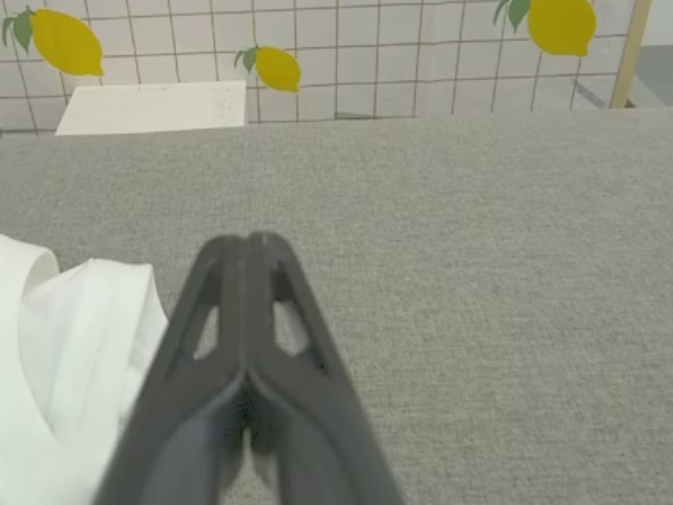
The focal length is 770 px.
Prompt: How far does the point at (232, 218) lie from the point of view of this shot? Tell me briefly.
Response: Around 357 millimetres.

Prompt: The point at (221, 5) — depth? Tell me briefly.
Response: 860 millimetres, roughly.

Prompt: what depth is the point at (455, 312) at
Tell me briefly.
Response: Estimated at 312 millimetres.

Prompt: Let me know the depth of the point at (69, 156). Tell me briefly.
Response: The point at (69, 156) sits about 406 millimetres away.

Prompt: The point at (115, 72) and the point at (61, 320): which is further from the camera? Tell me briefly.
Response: The more distant is the point at (115, 72).

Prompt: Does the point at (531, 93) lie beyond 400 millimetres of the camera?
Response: Yep

